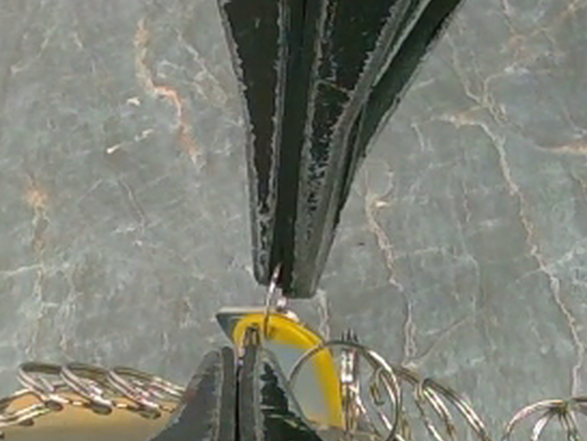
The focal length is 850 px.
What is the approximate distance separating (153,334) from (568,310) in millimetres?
198

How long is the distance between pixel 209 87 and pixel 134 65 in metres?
0.072

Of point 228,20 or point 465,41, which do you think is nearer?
point 228,20

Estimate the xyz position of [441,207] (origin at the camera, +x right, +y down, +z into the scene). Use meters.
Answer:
(0.075, -0.006, 0.437)

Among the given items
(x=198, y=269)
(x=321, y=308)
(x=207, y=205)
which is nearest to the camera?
(x=321, y=308)

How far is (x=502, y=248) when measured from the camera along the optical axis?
1.346ft

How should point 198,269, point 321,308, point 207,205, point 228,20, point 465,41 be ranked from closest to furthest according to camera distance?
point 228,20
point 321,308
point 198,269
point 207,205
point 465,41

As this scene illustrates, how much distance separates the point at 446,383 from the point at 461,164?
0.137m

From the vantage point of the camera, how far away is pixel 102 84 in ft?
1.934

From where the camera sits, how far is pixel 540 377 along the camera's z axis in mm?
358

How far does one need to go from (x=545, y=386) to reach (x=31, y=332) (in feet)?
0.853

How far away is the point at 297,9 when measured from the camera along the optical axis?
0.435 feet

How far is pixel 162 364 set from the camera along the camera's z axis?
40.7 cm

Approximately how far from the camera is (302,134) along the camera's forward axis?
0.146m

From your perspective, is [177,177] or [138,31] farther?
[138,31]

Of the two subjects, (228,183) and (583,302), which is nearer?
(583,302)

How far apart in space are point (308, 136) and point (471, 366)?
0.813ft

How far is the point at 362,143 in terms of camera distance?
170mm

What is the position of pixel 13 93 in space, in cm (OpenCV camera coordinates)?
(-20.3, -9.2, 60.7)

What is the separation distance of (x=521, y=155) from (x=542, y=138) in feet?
0.055

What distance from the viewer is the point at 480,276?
0.402 meters

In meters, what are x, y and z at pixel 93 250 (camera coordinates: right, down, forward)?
(-0.114, 0.017, 0.474)

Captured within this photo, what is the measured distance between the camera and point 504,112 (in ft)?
1.563
